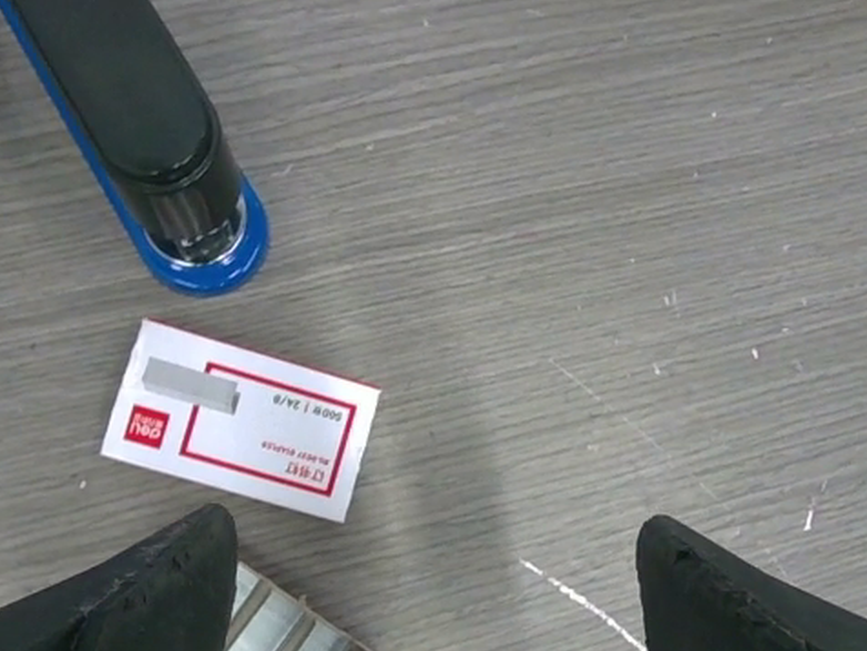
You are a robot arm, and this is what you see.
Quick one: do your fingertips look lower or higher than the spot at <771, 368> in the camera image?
Lower
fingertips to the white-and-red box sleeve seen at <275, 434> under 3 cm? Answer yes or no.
No
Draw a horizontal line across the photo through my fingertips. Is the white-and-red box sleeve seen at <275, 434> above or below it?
Above
